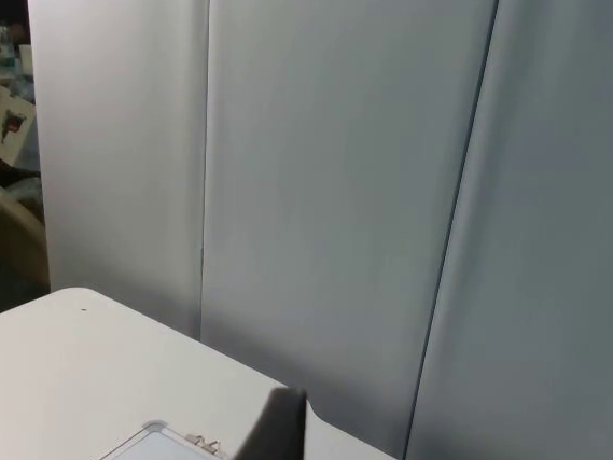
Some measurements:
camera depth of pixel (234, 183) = 946 mm.
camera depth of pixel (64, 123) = 1135 mm.
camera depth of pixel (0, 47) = 3340 mm.
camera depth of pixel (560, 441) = 751 mm.
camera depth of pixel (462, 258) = 755 mm.
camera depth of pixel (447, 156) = 732 mm.
